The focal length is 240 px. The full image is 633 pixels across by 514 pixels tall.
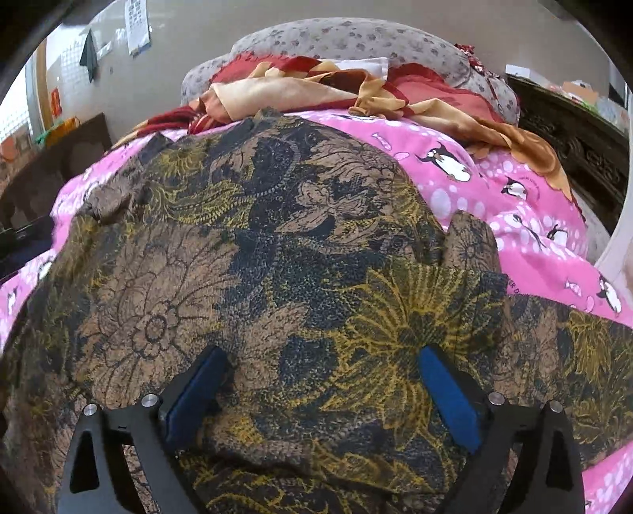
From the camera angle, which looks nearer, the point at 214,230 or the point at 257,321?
the point at 257,321

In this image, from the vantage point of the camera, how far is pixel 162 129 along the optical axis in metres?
0.278

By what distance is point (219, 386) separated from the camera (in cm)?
9.0

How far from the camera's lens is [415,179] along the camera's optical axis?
0.569 feet

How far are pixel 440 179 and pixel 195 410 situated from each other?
22.0 centimetres

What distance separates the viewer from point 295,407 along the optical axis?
87 mm

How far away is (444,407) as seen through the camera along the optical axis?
73 mm

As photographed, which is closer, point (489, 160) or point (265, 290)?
point (265, 290)

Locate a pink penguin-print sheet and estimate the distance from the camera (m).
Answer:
[495,190], 0.172 m

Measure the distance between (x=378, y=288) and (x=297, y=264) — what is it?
41mm

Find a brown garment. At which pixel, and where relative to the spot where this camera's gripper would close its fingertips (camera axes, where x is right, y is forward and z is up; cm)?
(277,257), offset (-2.2, -0.5, 4.8)

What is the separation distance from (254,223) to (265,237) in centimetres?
1.3

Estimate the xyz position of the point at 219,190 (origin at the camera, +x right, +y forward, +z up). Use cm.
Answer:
(-7.1, 15.7, 6.4)

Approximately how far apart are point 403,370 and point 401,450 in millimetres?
35

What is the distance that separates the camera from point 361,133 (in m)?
0.199

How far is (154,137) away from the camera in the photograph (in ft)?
0.673

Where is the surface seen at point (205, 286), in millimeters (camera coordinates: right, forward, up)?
(-59, 119, -3)

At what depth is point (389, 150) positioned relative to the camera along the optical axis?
19.1 cm

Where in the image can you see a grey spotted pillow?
(356, 40)

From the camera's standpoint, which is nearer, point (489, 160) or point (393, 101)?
point (393, 101)
